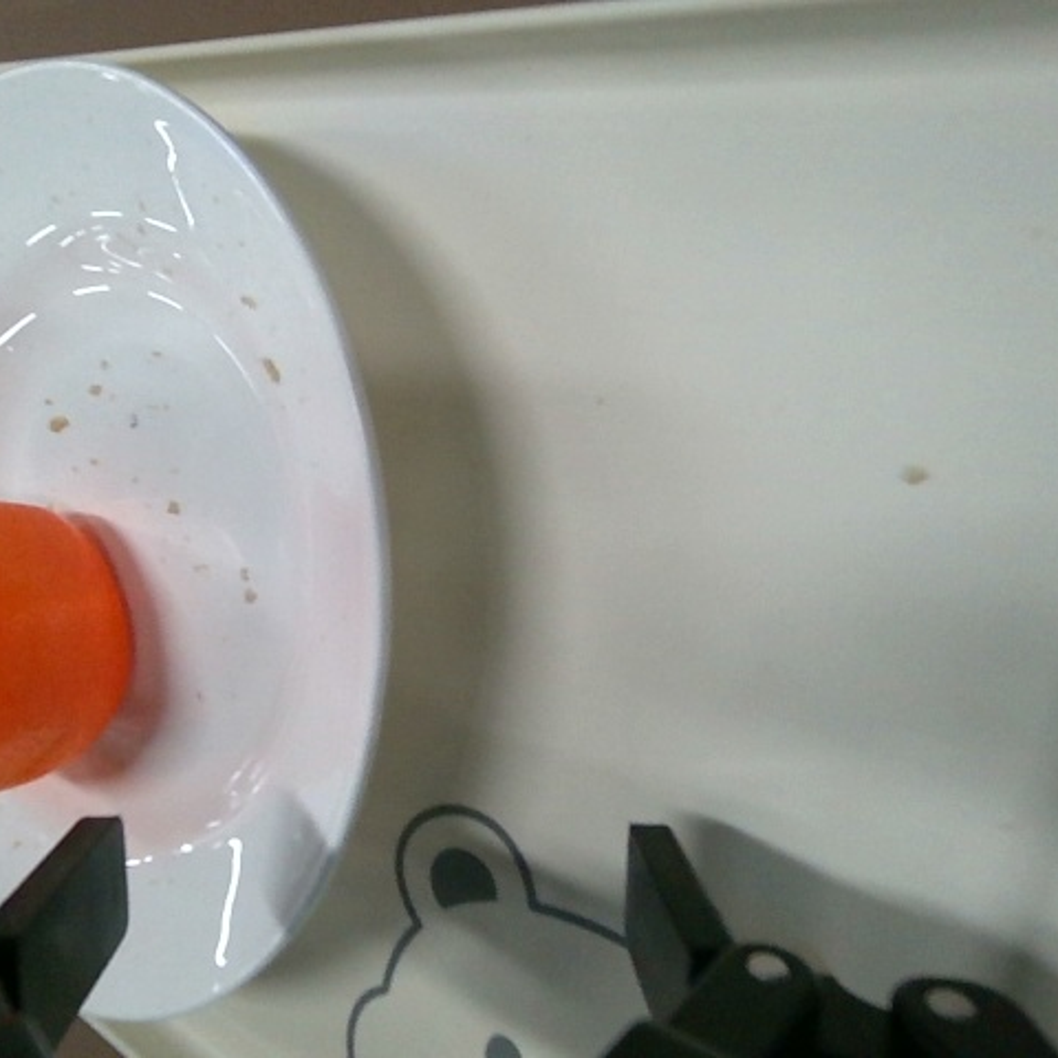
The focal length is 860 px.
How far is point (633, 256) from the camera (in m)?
0.153
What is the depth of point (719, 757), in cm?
15.0
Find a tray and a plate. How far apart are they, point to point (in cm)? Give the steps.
Tray: at (739, 307), depth ≈ 14.3 cm
Plate: at (89, 329), depth ≈ 20.6 cm
Difference across the image ≈ 13.6 cm
Depth difference = 20.6 − 14.3 = 6.3 cm
Total distance = √(difference across the image² + depth difference²) = √(13.6² + 6.3²) = 15.0 cm
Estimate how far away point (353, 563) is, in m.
0.148
